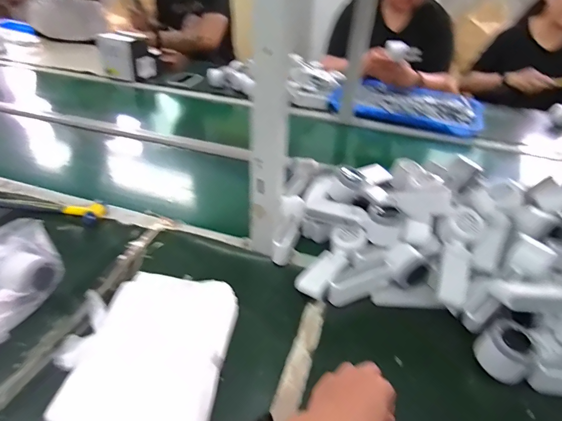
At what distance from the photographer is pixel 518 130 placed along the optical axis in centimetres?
136.3

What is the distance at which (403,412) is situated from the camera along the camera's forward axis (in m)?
0.56

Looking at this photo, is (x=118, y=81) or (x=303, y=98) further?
(x=118, y=81)

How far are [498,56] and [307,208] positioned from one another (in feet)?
4.57

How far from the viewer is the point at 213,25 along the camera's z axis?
173.1cm

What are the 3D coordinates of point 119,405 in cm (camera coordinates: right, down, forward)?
(-17.0, 20.6, 40.7)

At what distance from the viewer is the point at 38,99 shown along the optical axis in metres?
1.76

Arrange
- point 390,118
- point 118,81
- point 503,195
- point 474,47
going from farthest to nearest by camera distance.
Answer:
1. point 474,47
2. point 118,81
3. point 390,118
4. point 503,195

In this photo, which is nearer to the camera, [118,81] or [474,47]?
[118,81]

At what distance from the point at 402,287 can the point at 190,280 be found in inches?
12.69

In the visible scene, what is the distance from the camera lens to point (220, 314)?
522 millimetres

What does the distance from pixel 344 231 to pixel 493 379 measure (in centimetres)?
29.2

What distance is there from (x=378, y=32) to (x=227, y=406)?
65.97 inches

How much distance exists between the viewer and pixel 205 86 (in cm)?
142.8

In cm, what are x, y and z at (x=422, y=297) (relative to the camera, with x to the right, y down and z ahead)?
(21.0, 12.9, 57.3)

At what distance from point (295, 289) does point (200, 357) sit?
17.8 centimetres

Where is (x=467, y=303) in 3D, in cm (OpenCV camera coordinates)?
(25.9, 13.0, 53.8)

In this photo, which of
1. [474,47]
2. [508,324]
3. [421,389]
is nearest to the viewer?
[508,324]

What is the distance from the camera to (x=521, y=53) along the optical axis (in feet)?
5.05

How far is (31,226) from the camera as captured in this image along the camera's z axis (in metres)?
0.56

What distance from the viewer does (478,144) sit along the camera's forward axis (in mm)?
1112

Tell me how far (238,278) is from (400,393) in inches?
11.71

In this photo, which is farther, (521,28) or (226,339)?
(521,28)
